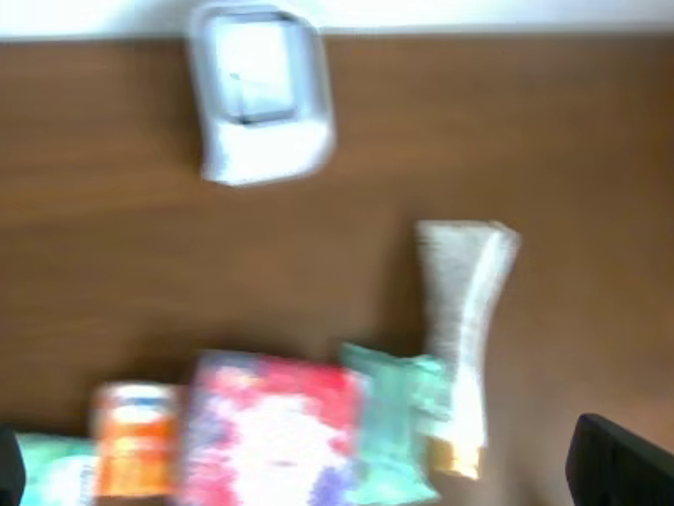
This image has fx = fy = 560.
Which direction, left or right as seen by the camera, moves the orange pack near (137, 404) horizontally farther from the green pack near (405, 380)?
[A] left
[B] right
[A]
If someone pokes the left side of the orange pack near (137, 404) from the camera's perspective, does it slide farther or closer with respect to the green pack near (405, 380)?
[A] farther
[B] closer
[B]
